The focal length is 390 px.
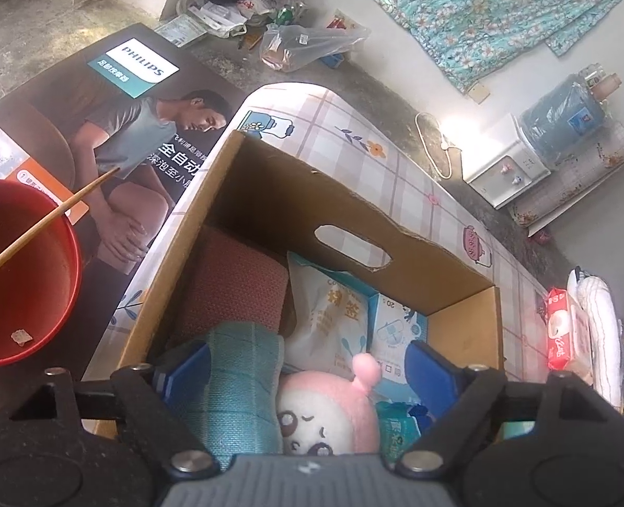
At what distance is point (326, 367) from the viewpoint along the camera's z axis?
312mm

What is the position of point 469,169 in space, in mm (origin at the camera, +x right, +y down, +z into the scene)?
(755, -403, 1746)

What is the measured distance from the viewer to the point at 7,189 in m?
0.246

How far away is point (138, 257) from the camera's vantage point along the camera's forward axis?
0.361m

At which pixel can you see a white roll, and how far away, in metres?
(599, 333), 0.610 metres

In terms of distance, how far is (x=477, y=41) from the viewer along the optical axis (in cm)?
142.1

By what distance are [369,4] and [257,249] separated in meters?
1.563

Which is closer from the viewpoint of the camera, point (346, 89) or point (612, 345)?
point (612, 345)

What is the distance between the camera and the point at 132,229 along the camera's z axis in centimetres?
37.2

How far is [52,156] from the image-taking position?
355 mm

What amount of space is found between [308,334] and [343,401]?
0.252 feet

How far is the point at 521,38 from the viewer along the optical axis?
52.37 inches

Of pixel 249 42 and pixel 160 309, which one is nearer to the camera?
pixel 160 309

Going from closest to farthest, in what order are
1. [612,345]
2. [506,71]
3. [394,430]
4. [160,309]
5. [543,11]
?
[160,309], [394,430], [612,345], [543,11], [506,71]

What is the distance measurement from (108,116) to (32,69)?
0.761m

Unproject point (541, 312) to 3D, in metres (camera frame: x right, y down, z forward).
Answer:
(0.434, 0.111, 0.643)

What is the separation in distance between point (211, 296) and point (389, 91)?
173.6 centimetres

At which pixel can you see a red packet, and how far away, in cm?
[559, 333], 57.9 cm

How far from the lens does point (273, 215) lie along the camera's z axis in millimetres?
346
